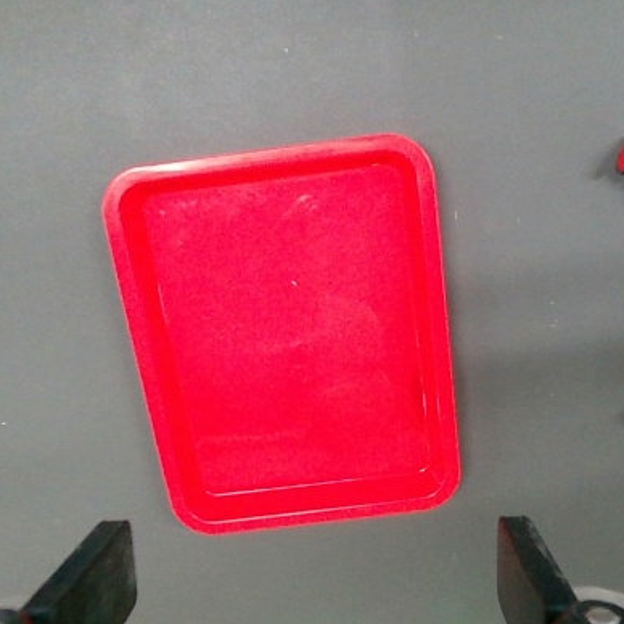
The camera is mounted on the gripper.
* **measured fingertip distance to the red tray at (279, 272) (centimetres):** 38.6
